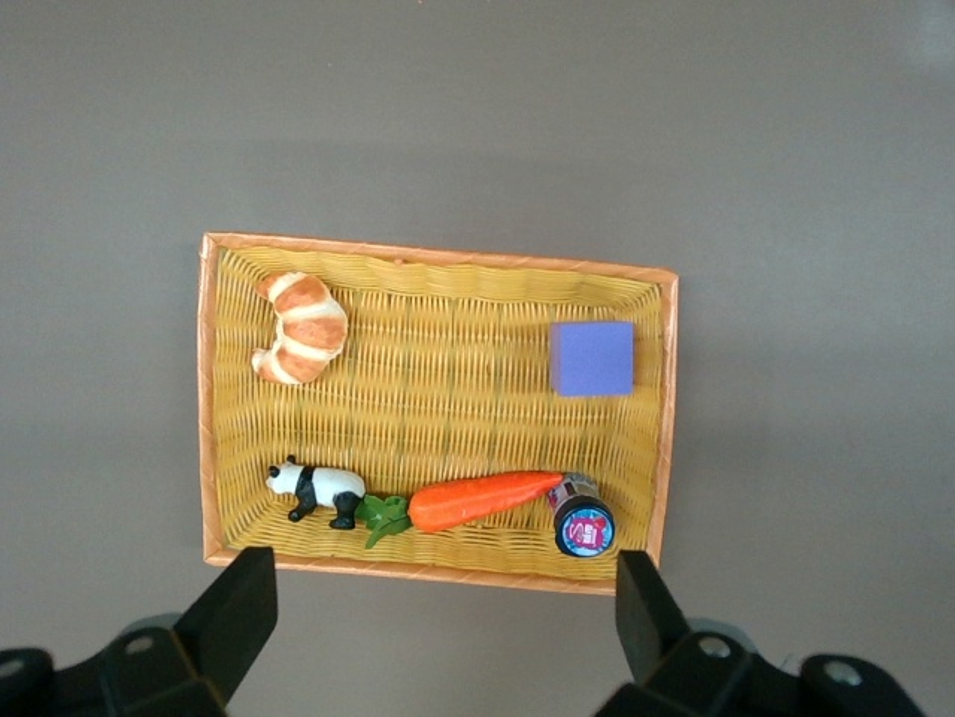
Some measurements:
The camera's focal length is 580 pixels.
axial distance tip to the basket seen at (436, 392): 0.381 m
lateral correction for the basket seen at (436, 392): Left
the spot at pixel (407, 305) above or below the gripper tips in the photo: Above
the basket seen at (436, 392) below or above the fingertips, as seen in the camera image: Above
